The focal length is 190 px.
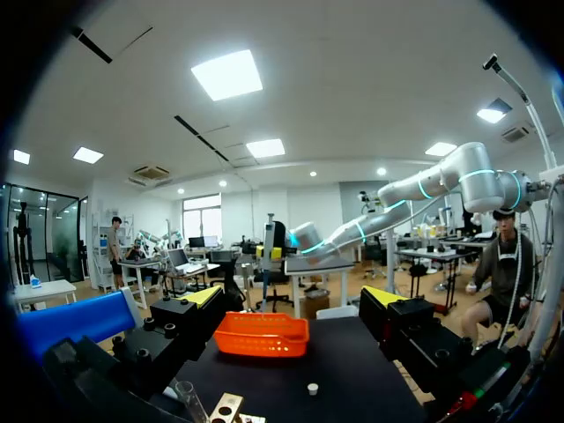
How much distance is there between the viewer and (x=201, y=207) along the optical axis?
539.4 cm

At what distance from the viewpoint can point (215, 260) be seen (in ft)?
16.504

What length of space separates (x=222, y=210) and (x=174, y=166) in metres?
2.312

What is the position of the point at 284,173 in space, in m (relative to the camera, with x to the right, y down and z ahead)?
(-0.168, -1.149, 4.436)

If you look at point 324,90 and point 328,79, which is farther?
point 324,90

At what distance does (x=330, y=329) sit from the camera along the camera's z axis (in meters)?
0.590

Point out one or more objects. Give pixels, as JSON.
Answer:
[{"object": "clear test tube", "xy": [188, 402]}]

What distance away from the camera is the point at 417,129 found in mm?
2366

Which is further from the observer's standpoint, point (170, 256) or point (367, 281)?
point (367, 281)

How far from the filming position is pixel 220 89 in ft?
4.822

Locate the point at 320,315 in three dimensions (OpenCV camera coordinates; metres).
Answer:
(0.295, 0.956, 1.711)

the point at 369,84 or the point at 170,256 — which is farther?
the point at 170,256

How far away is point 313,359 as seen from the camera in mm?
419

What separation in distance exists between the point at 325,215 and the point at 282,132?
10.102 feet

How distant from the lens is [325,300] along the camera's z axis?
2228mm

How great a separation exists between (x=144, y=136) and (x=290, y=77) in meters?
2.205

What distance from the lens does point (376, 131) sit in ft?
8.701

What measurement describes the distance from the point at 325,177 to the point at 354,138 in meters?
2.025
